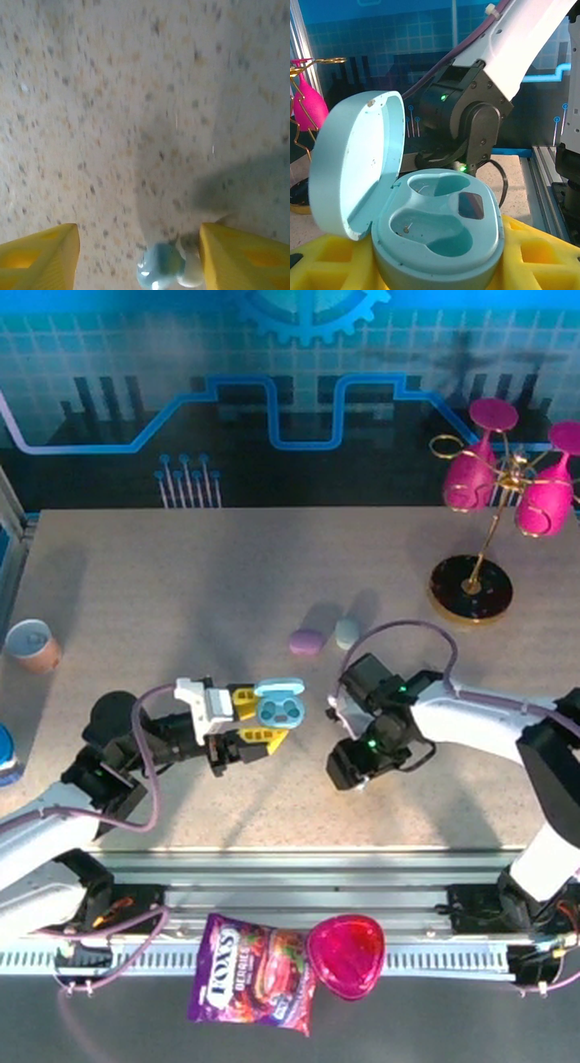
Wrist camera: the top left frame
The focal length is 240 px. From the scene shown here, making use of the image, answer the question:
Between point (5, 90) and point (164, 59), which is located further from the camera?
point (5, 90)

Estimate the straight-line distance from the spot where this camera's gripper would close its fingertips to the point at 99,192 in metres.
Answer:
0.025

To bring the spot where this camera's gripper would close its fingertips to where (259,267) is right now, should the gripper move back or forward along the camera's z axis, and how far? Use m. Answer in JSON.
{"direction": "back", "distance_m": 0.033}

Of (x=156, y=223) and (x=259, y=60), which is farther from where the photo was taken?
(x=156, y=223)

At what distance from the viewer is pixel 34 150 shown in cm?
10.6

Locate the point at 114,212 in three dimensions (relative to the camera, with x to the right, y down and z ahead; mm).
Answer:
(-14, 30, 104)

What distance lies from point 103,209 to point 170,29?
7.7 centimetres

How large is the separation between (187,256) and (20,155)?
8.8cm

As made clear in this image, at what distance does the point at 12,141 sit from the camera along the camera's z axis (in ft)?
0.357

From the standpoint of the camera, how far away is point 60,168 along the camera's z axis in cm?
10.5

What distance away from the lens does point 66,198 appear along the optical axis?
0.358 feet

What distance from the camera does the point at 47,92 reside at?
0.313 ft

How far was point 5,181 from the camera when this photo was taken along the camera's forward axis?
118mm

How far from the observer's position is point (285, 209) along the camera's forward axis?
0.270 ft

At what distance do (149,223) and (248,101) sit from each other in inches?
2.40

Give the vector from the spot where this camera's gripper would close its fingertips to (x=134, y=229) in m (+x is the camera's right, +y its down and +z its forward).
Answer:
(-0.002, 0.001, 0.010)

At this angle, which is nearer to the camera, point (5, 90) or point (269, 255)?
point (269, 255)

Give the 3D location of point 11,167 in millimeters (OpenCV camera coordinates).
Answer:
(-66, 11, 114)

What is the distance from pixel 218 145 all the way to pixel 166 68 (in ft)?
0.103

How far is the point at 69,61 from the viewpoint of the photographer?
0.089m

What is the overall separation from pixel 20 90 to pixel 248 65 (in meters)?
0.089

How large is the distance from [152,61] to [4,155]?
86 millimetres

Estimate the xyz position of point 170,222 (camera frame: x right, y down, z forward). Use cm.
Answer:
(1.0, 3.2, 9.7)

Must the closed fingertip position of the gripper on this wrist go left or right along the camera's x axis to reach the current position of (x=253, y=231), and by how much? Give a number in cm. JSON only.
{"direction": "right", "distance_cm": 4.2}

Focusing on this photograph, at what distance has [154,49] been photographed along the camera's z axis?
0.079m
